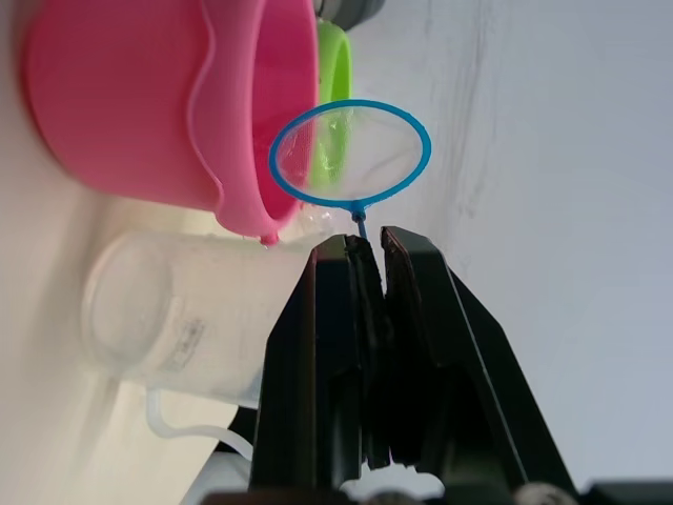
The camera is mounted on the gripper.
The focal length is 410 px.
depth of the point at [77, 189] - 0.196 metres
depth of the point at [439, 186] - 0.761 metres
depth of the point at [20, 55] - 0.157 metres
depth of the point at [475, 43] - 0.695 metres
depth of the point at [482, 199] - 0.755 metres
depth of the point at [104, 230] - 0.221 metres
